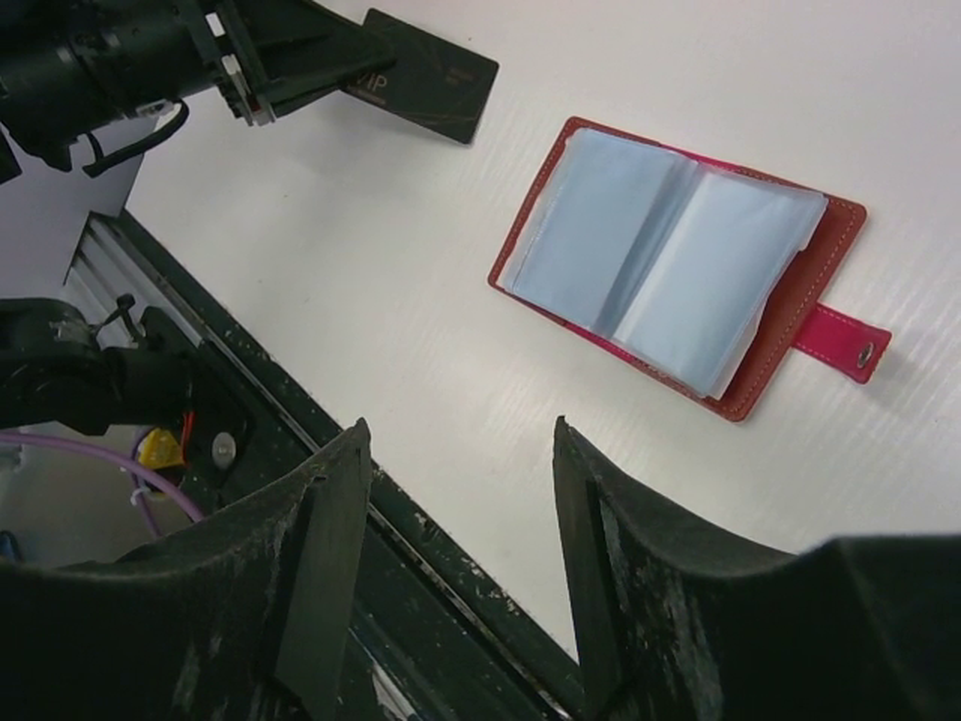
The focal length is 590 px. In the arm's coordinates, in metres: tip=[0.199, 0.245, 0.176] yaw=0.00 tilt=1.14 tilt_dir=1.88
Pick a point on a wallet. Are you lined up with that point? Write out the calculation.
Wallet: at (692, 263)
Spot straight below the gripper: (658, 451)
Error right in the image ≈ 0.026 m
Error up in the image ≈ 0.084 m
Image right, in the arm's axes = (cos(yaw), sin(yaw)) = (cos(0.00), sin(0.00)) = (1.000, 0.000)
Image up, in the arm's axes = (-sin(yaw), cos(yaw)) = (0.000, 1.000)
Move = error right * image right + error up * image up = 0.026 * (1.000, 0.000) + 0.084 * (0.000, 1.000) = (0.026, 0.084) m
New position = tip + move = (0.199, 0.245) + (0.026, 0.084) = (0.225, 0.329) m
Distance to move = sqrt(0.026^2 + 0.084^2) = 0.088 m
Lined up (within 0.02 m)? 0.088 >= 0.02, so no
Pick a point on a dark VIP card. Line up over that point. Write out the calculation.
Dark VIP card: at (439, 83)
Spot straight below the gripper: (658, 451)
Error right in the image ≈ -0.113 m
Error up in the image ≈ 0.227 m
Image right, in the arm's axes = (cos(yaw), sin(yaw)) = (cos(0.00), sin(0.00)) = (1.000, 0.000)
Image up, in the arm's axes = (-sin(yaw), cos(yaw)) = (0.000, 1.000)
Move = error right * image right + error up * image up = -0.113 * (1.000, 0.000) + 0.227 * (0.000, 1.000) = (-0.113, 0.227) m
New position = tip + move = (0.199, 0.245) + (-0.113, 0.227) = (0.086, 0.472) m
Distance to move = sqrt((-0.113)^2 + 0.227^2) = 0.254 m
Lined up to begin with (within 0.02 m)? 0.254 >= 0.02, so no
